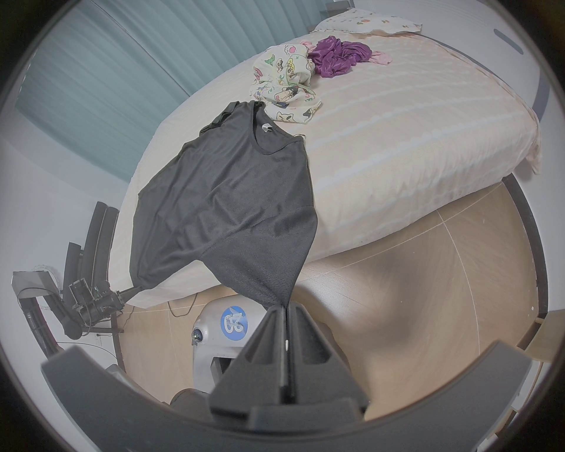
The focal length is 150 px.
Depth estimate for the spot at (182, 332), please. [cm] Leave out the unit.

71.8

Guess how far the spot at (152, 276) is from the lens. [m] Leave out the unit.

0.301

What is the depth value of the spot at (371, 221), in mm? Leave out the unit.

241

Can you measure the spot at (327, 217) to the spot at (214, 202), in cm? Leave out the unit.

19.3

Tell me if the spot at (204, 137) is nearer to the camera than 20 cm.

no

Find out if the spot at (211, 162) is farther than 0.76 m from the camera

no

